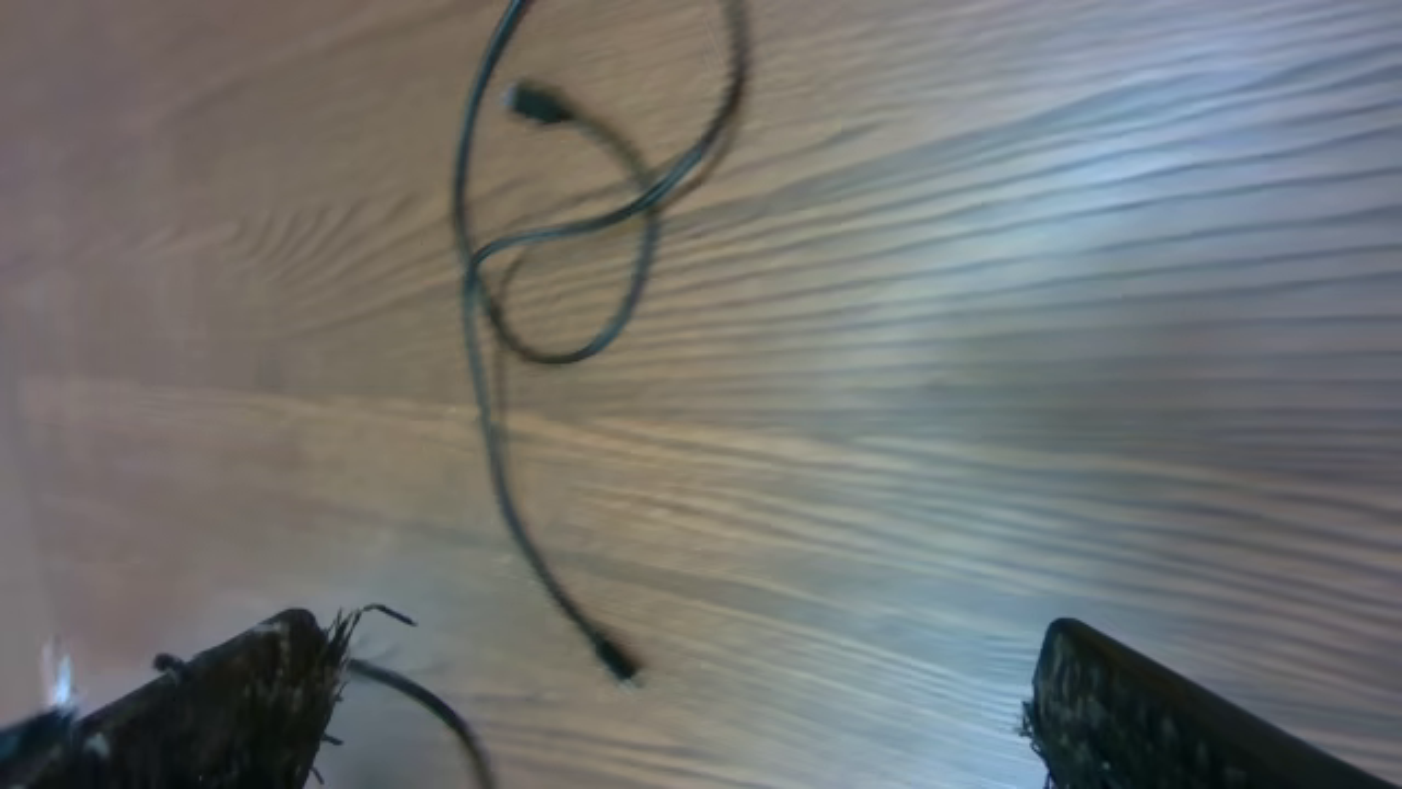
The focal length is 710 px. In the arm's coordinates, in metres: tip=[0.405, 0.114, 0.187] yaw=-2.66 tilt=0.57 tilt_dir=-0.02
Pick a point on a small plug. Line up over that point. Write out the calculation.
Small plug: pixel (537, 101)
Going straight down, the gripper lands at: (954, 409)
Error right in the image ≈ -0.199 m
Error up in the image ≈ 0.129 m
Image right, in the arm's axes = (cos(yaw), sin(yaw)) = (cos(-2.66), sin(-2.66)) = (-0.886, -0.463)
Image up, in the arm's axes = (-sin(yaw), cos(yaw)) = (0.463, -0.886)
Move = error right × image right + error up × image up = -0.199 × (-0.886, -0.463) + 0.129 × (0.463, -0.886) = (0.236, -0.022) m
Target = tip + move = (0.405, 0.114) + (0.236, -0.022) = (0.641, 0.092) m
Distance to move = √(0.236² + (-0.022)²) = 0.237 m
Lined up before moving (within 0.02 m)? 0.237 ≥ 0.02, so no
